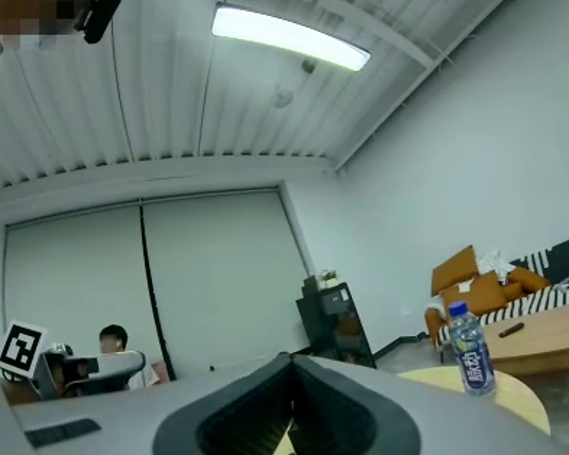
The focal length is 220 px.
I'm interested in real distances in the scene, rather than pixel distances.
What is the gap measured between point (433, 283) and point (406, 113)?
194.4 cm

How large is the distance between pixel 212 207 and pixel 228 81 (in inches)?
55.27

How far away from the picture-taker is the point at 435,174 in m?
2.05

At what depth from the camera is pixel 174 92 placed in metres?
1.60

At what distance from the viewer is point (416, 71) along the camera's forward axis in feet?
6.13

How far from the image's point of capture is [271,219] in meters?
2.80

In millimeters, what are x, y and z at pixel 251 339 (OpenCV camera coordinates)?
(-355, 1164, 2088)

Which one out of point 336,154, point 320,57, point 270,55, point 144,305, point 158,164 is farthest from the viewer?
point 336,154

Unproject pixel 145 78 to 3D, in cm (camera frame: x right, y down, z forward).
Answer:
(-109.6, -119.0, 140.7)

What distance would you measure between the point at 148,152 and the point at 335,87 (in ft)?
6.96

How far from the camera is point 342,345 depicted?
1.68 meters

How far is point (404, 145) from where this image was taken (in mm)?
2331

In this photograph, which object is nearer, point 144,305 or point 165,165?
point 144,305

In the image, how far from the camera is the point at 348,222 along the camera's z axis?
3.00 meters

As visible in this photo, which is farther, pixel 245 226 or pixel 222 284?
pixel 245 226

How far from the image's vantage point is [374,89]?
218.3cm

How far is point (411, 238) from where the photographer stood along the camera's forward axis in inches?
94.41

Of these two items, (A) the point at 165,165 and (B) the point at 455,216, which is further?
(A) the point at 165,165

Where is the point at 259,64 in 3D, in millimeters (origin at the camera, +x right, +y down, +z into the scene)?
(-217, -1401, 1657)

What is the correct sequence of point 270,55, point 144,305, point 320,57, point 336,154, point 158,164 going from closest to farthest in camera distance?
point 320,57 < point 270,55 < point 144,305 < point 158,164 < point 336,154

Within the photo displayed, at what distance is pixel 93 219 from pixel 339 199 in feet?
10.36

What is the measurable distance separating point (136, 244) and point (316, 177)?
2.48m

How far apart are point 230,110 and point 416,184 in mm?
2160
